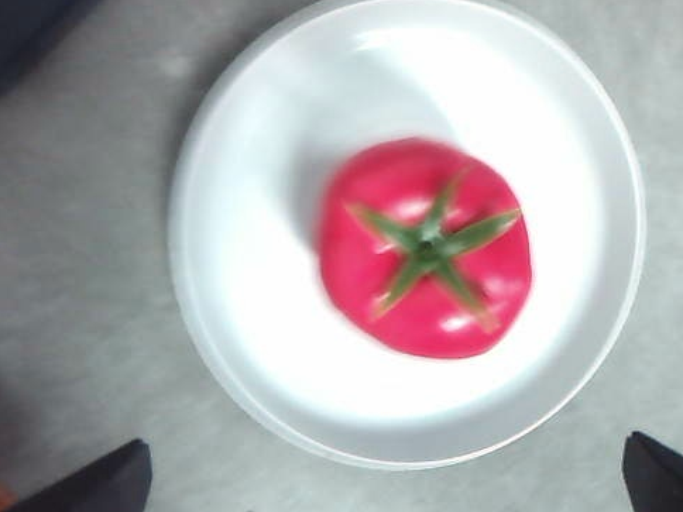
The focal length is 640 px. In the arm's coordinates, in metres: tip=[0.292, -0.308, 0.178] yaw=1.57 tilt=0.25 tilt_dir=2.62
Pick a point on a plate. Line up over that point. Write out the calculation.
Plate: at (384, 62)
Spot straight below the gripper: (347, 321)
Gap right in the image ≈ 0.015 m
Gap up in the image ≈ 0.103 m
Image right, in the arm's axes = (cos(yaw), sin(yaw)) = (cos(1.57), sin(1.57)) = (0.001, 1.000)
Image up, in the arm's axes = (-sin(yaw), cos(yaw)) = (-1.000, 0.001)
Move = gap right * image right + gap up * image up = 0.015 * (0.001, 1.000) + 0.103 * (-1.000, 0.001) = (-0.103, 0.015) m
Goal = tip + move = (0.292, -0.308) + (-0.103, 0.015) = (0.189, -0.293) m
Distance to move = sqrt((-0.103)^2 + 0.015^2) = 0.104 m
Lined up before the move (within 0.02 m)? 0.104 >= 0.02, so no
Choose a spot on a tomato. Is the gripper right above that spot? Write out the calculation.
Tomato: at (422, 246)
Spot straight below the gripper: (347, 321)
Gap right in the image ≈ 0.020 m
Gap up in the image ≈ 0.036 m
Image right, in the arm's axes = (cos(yaw), sin(yaw)) = (cos(1.57), sin(1.57)) = (0.001, 1.000)
Image up, in the arm's axes = (-sin(yaw), cos(yaw)) = (-1.000, 0.001)
Move = gap right * image right + gap up * image up = 0.020 * (0.001, 1.000) + 0.036 * (-1.000, 0.001) = (-0.036, 0.020) m
Goal = tip + move = (0.292, -0.308) + (-0.036, 0.020) = (0.256, -0.288) m
Distance to move = sqrt((-0.036)^2 + 0.020^2) = 0.041 m
Lined up (within 0.02 m)? 0.041 >= 0.02, so no
